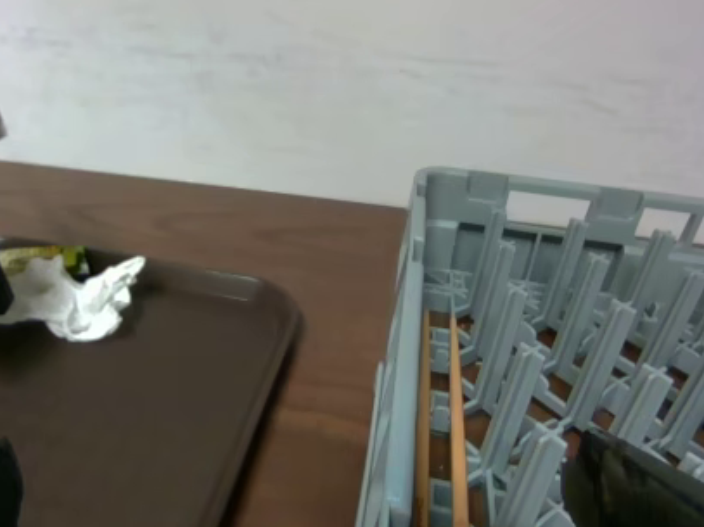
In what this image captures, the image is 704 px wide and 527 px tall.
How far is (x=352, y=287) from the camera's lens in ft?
1.522

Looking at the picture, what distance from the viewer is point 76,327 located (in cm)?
35.9

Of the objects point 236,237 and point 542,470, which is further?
point 236,237

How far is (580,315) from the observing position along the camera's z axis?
371 millimetres

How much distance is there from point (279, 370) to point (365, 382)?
0.057 metres

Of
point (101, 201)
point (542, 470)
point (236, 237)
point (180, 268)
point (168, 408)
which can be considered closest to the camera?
point (542, 470)

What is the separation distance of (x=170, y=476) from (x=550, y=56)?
48.4 centimetres

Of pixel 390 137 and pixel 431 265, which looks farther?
pixel 390 137

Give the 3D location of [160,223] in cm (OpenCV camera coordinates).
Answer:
(-18.6, -3.8, 52.6)

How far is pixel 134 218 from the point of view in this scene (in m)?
0.531

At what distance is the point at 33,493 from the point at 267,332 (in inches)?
7.13

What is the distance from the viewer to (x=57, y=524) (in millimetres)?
247

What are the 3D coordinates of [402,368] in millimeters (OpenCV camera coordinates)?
(19, 42, 225)

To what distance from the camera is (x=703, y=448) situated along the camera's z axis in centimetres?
32.6

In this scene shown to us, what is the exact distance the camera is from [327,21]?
0.537 m

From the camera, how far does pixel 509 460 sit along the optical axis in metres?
0.290

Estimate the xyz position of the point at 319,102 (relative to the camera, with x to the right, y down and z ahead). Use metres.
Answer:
(-0.035, -0.162, 0.572)

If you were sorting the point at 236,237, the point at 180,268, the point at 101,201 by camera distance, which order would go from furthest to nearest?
1. the point at 101,201
2. the point at 236,237
3. the point at 180,268

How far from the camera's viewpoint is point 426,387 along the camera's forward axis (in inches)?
13.22

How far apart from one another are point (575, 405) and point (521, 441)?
0.047 m

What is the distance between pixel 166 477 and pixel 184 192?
0.380 m

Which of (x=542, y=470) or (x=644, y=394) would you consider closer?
(x=542, y=470)

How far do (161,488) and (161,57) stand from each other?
0.445 metres
